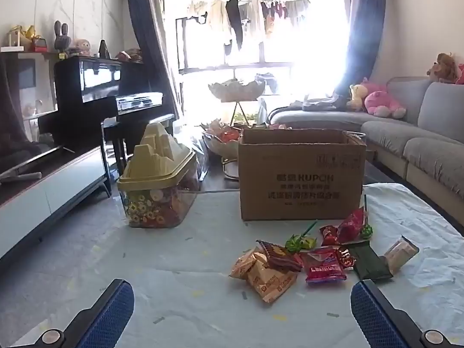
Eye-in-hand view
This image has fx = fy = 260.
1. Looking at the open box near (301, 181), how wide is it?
Approx. 23.0 centimeters
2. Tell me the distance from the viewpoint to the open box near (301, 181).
Approx. 46.1 centimeters
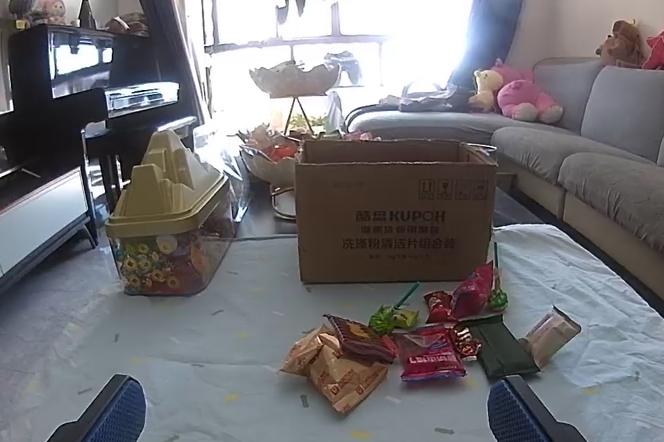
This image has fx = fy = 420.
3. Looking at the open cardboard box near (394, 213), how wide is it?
Approx. 23.2 centimeters
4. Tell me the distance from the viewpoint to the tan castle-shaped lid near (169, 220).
Approx. 45.2 centimeters
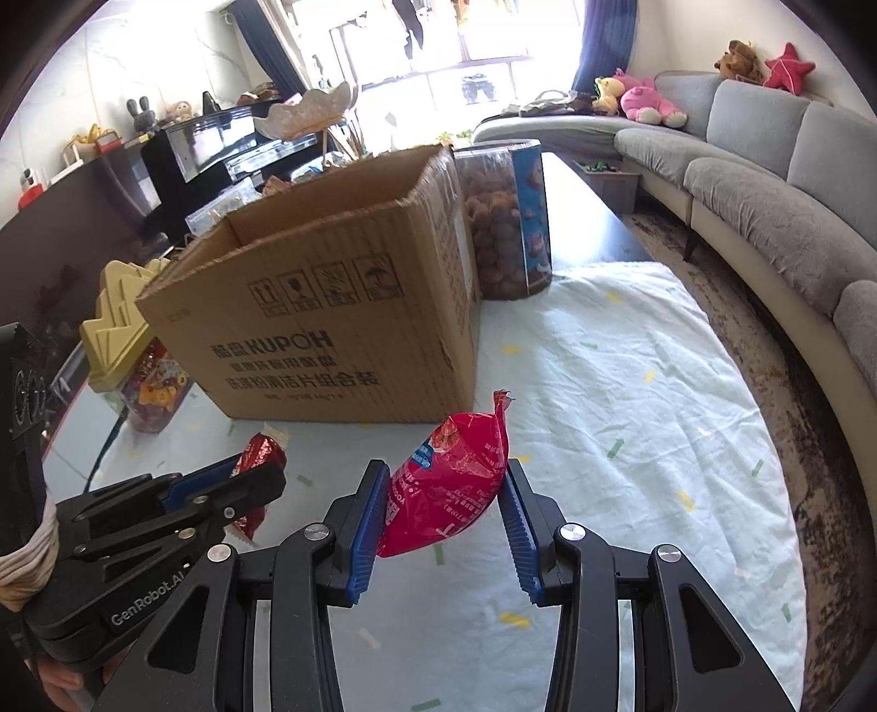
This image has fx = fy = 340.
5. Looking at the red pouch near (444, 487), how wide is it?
Approx. 3.1 centimeters
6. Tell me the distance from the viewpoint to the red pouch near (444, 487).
Approx. 10.0 centimeters
